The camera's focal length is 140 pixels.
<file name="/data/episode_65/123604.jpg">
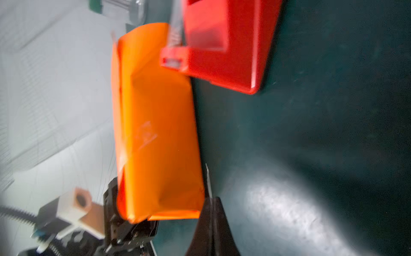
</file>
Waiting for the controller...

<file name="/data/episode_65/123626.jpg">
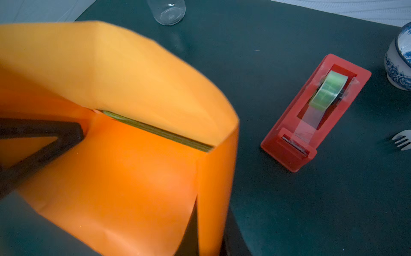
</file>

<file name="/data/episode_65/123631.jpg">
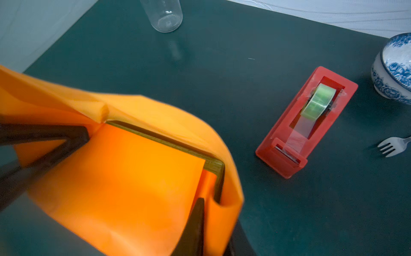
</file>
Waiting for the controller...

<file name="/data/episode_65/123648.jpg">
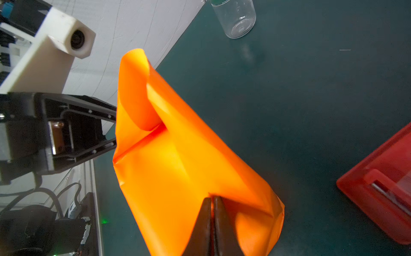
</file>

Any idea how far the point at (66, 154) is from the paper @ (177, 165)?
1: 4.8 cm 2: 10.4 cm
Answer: 2
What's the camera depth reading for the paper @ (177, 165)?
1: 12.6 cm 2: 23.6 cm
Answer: 1
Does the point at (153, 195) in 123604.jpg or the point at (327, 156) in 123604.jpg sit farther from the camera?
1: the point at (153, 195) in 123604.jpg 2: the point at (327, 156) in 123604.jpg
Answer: 1
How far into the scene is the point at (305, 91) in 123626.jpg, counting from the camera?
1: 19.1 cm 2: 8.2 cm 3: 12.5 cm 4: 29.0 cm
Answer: 1
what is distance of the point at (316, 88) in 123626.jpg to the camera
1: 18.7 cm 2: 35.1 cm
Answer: 1
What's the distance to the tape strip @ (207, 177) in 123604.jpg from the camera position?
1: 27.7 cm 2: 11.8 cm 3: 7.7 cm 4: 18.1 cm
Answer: 4
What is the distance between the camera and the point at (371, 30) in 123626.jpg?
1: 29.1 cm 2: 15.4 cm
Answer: 1
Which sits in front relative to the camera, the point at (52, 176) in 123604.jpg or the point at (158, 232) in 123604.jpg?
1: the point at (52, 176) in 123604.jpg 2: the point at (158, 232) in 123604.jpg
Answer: 2
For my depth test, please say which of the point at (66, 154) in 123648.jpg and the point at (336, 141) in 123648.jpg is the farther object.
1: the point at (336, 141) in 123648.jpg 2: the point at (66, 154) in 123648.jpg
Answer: 1
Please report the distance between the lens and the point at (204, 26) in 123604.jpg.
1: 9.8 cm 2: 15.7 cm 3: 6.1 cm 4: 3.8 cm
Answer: 1
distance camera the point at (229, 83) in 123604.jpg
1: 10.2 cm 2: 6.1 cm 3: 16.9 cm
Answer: 1
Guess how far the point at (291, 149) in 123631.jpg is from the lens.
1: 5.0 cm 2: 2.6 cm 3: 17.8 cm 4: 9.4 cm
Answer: 3
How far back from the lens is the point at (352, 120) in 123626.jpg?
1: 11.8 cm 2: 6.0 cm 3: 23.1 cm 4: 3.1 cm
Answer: 3
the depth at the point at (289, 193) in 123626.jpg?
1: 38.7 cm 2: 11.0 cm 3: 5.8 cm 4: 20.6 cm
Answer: 4
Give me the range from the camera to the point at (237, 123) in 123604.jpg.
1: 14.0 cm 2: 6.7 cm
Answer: 1
